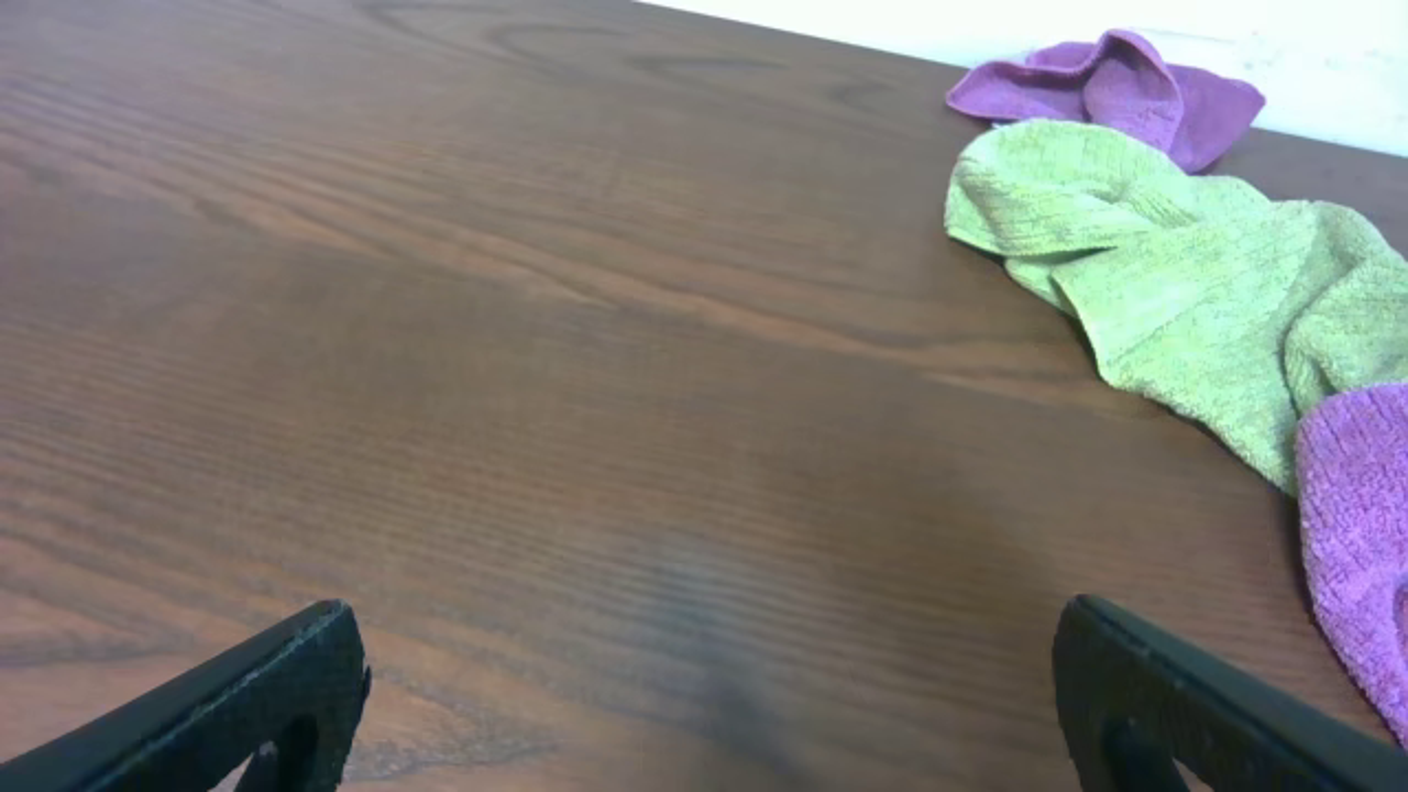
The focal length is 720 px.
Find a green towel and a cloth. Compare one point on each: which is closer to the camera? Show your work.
Green towel: at (1235, 293), depth ≈ 31.5 cm
Cloth: at (1180, 108), depth ≈ 43.4 cm
Depths: 31.5 < 43.4
Closer to the camera: green towel
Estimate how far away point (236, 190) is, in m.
0.34
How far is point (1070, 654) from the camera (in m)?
0.09
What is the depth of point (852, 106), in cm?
47.8
